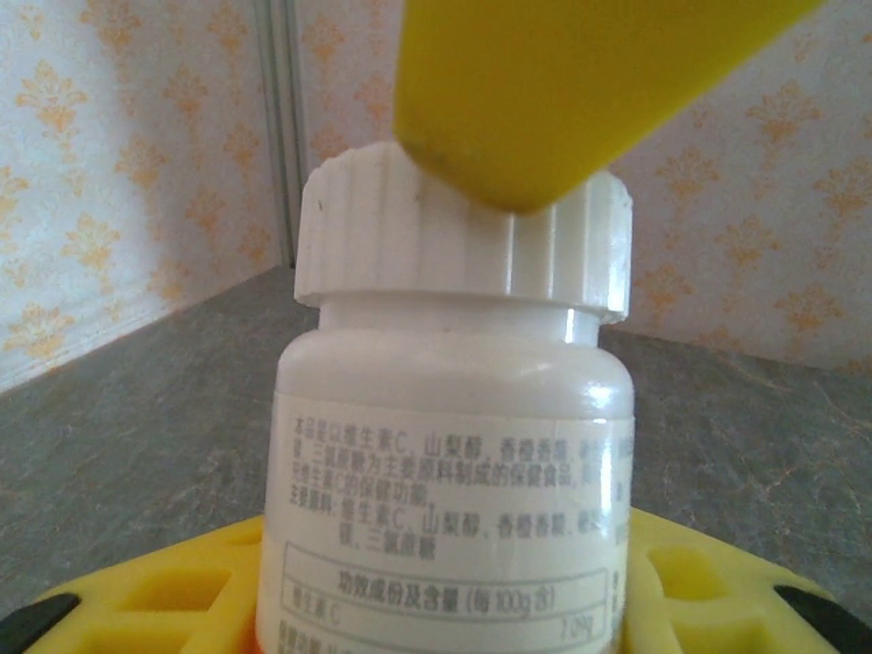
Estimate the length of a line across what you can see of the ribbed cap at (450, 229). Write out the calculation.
Real size ≈ 4.1 cm
Opposite edges: (301, 221), (629, 240)
Apparent size = √((629 - 301)² + (240 - 221)²) = 329 px
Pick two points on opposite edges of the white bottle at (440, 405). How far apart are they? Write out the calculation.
Real size ≈ 4.2 cm
Opposite edges: (276, 395), (632, 417)
Apparent size = √((632 - 276)² + (417 - 395)²) = 357 px
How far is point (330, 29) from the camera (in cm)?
62.2
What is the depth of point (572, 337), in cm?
6.1
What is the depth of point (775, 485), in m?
0.36
